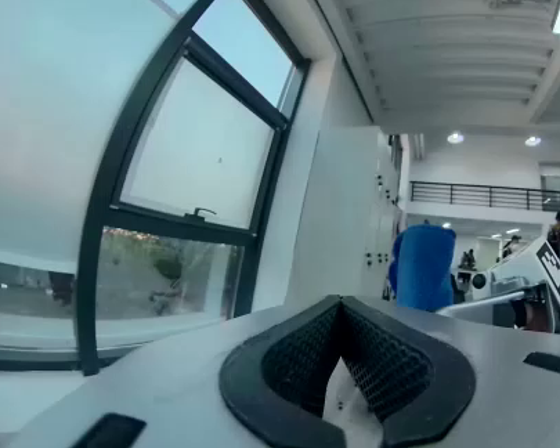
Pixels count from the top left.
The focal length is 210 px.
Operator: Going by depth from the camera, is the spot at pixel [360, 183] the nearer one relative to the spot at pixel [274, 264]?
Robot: Yes
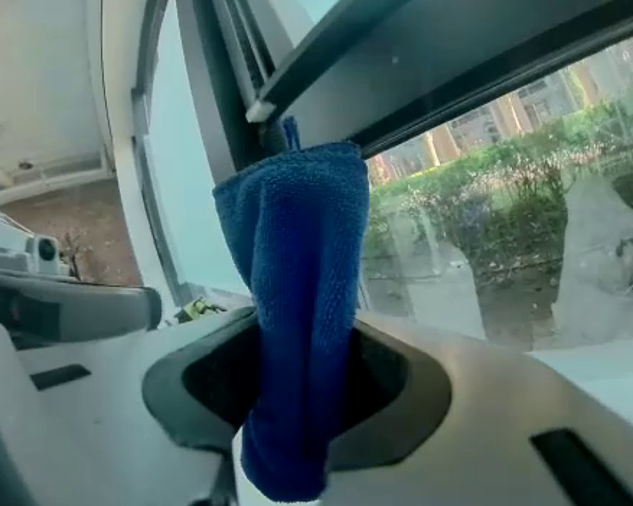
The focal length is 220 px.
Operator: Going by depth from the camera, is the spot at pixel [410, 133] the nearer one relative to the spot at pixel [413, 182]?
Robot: Yes
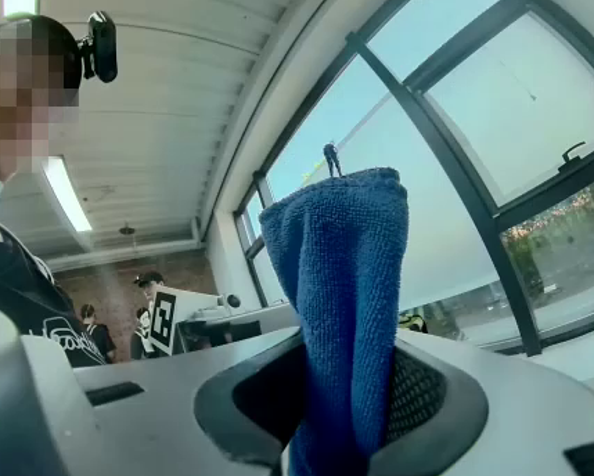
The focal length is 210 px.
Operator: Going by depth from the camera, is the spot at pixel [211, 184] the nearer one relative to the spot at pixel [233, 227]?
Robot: Yes
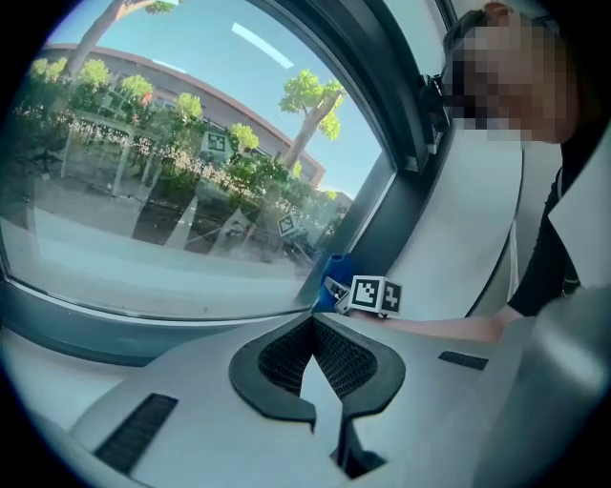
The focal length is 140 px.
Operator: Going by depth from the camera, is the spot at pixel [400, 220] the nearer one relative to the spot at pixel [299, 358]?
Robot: No
